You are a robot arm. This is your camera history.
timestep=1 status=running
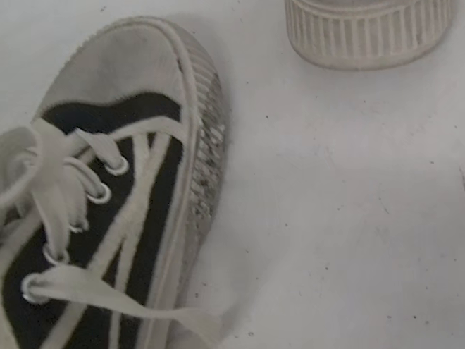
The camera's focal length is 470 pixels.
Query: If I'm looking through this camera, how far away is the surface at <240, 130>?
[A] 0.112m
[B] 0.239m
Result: B
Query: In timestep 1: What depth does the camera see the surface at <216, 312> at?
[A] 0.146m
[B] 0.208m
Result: B
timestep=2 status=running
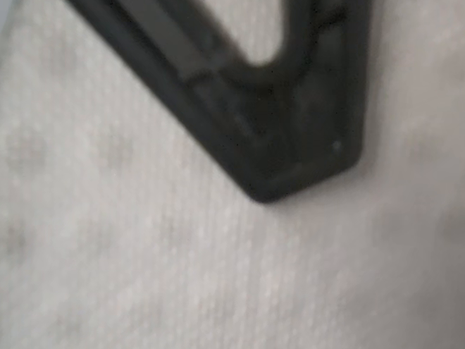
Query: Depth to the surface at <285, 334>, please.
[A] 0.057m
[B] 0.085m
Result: A
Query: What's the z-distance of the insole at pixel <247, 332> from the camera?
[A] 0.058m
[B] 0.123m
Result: A
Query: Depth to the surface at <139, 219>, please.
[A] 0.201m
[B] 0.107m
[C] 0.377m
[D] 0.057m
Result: D
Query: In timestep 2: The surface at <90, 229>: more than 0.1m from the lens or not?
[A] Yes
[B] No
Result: B
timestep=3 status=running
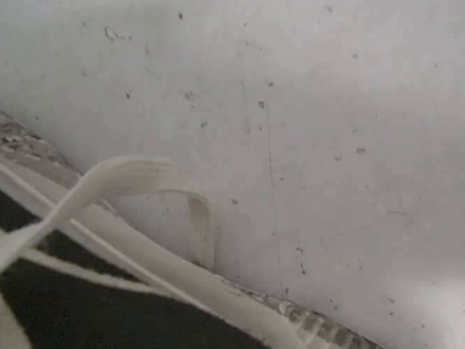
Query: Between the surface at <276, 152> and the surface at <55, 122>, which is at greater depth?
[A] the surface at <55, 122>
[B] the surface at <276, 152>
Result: A
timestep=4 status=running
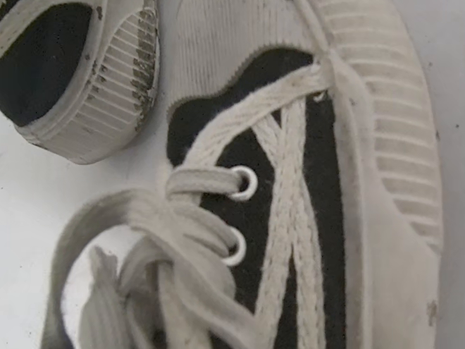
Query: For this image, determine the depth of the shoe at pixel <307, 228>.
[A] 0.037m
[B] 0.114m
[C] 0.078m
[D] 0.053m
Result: B
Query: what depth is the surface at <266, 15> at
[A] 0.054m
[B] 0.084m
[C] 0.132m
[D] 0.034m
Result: C
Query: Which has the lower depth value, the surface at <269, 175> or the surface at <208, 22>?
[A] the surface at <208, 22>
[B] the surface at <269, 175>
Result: B
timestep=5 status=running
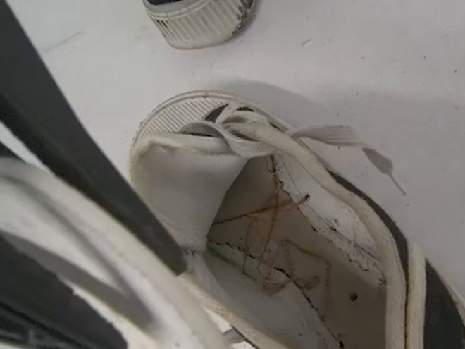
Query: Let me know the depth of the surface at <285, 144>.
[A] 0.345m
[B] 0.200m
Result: B
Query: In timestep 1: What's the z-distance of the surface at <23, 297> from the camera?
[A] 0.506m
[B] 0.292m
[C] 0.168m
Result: C
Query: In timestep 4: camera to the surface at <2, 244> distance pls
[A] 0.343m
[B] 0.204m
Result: A
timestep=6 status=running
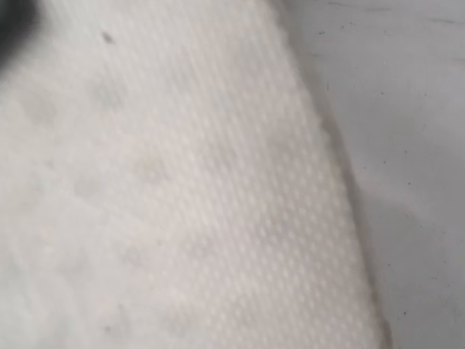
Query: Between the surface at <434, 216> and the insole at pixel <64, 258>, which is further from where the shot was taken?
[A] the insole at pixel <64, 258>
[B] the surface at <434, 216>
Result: B
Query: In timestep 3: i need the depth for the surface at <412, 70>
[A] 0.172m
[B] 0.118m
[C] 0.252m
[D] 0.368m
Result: B
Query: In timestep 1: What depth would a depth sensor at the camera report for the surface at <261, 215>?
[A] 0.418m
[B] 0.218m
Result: B
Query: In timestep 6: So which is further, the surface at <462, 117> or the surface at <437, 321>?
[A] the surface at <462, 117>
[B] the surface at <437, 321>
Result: A
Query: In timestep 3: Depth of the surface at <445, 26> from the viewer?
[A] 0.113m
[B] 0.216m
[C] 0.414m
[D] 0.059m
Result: A
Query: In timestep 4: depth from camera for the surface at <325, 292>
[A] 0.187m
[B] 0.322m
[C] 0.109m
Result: C
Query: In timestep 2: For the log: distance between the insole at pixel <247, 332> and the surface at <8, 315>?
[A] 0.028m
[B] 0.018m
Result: A
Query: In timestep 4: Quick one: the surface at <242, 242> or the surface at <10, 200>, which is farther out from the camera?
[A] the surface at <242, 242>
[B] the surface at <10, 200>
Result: B
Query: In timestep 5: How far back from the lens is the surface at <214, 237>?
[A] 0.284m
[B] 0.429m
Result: A
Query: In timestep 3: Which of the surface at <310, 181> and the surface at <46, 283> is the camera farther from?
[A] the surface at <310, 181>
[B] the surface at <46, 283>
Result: A
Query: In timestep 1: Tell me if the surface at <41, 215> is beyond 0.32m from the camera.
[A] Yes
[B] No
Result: B
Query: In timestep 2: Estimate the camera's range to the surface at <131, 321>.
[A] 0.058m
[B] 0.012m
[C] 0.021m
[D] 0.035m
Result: A
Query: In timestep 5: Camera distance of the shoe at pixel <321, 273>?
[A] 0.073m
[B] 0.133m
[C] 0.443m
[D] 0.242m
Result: D
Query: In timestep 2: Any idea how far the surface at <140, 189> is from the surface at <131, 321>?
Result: 0.015m.
